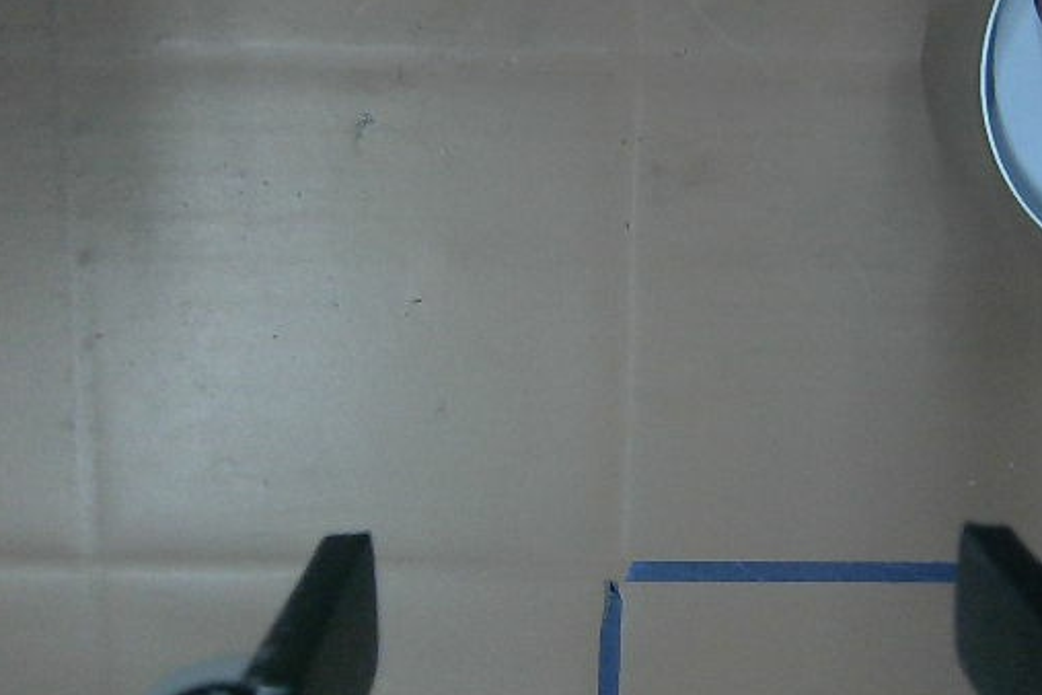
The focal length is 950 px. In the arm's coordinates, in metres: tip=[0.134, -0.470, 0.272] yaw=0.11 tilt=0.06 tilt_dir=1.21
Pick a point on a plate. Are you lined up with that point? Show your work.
Plate: pixel (1018, 105)
Spot straight below the gripper: (606, 306)
Gap right in the picture ≈ 0.182 m
Gap up in the picture ≈ 0.087 m
Picture right, in the arm's axes = (cos(yaw), sin(yaw)) = (cos(0.11), sin(0.11)) = (0.994, 0.110)
Picture up, in the arm's axes = (-sin(yaw), cos(yaw)) = (-0.110, 0.994)
Move = gap right · picture right + gap up · picture up = 0.182 · (0.994, 0.110) + 0.087 · (-0.110, 0.994) = (0.171, 0.106) m
Goal = tip + move = (0.134, -0.470) + (0.171, 0.106) = (0.305, -0.364) m
Length of the move = √(0.171² + 0.106²) = 0.201 m
Lined up (within 0.02 m)? 0.201 ≥ 0.02, so no
